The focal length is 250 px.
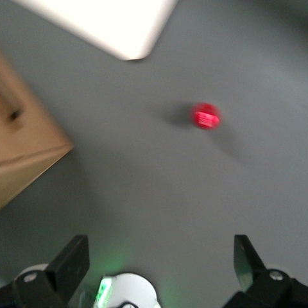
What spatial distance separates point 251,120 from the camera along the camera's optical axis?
0.549 metres

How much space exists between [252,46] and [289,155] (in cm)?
25.9

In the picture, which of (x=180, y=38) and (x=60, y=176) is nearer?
(x=180, y=38)

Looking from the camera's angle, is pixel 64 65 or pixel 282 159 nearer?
pixel 282 159

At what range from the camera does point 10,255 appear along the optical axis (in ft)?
2.408

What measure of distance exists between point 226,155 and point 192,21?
0.308 m

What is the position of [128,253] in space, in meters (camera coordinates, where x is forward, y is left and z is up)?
(0.676, 0.068, -0.271)

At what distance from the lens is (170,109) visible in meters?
0.579

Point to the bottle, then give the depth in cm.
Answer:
[205,115], 51.3 cm

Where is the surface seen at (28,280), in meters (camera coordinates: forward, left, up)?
(0.099, 0.048, -0.049)

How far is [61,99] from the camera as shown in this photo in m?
0.629

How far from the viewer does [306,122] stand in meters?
0.523

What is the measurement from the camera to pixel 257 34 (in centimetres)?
51.2

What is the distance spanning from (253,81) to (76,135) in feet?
1.450

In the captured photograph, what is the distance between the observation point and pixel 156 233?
2.134ft

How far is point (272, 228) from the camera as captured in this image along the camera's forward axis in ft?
1.912

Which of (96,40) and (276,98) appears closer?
(276,98)

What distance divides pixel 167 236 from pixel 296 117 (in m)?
0.429
